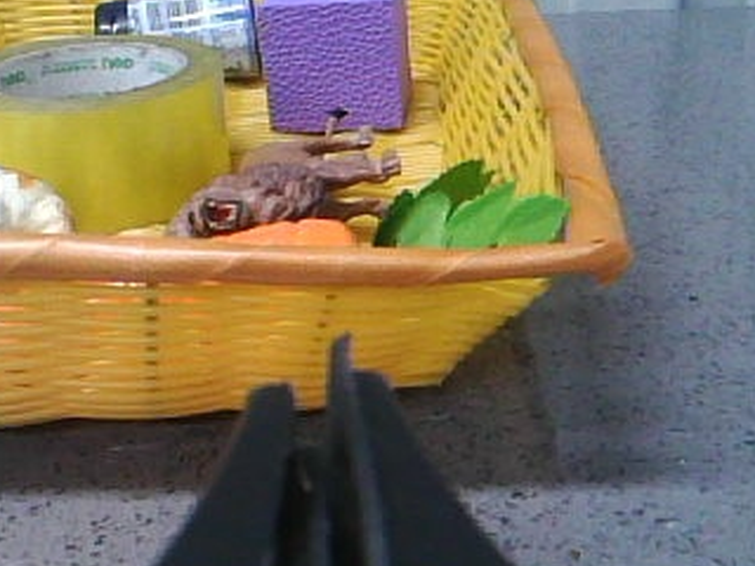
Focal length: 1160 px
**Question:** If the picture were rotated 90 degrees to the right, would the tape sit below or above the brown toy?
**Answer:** above

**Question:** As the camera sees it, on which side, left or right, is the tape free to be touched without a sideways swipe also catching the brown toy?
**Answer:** left

